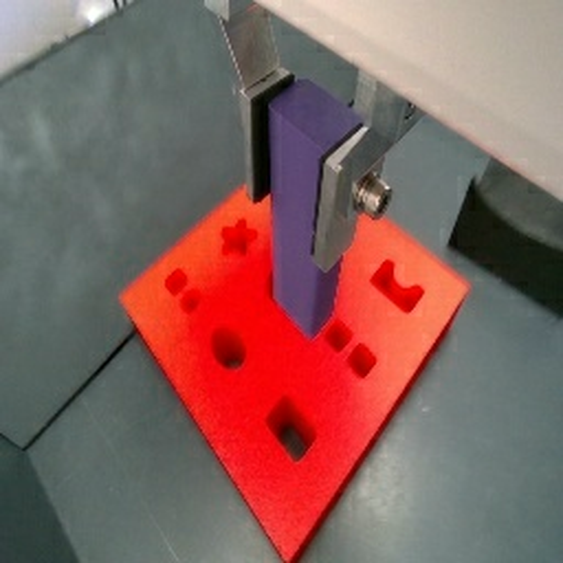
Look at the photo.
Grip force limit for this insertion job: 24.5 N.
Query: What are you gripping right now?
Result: A purple rectangular block.
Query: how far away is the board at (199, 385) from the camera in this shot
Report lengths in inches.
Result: The estimated depth of the board at (199, 385) from the camera is 11.0 in.
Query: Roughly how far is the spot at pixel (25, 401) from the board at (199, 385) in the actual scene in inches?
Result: The spot at pixel (25, 401) and the board at (199, 385) sit about 6.8 in from each other.
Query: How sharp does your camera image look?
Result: The image is a little soft and grainy, but the main objects are clear.
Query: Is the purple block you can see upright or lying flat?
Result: The purple block is upright.
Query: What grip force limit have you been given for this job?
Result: The grip force limit is 24.5 N.
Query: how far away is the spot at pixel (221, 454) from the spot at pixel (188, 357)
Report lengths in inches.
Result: The actual distance between the spot at pixel (188, 357) and the spot at pixel (221, 454) is close to 2.8 in.
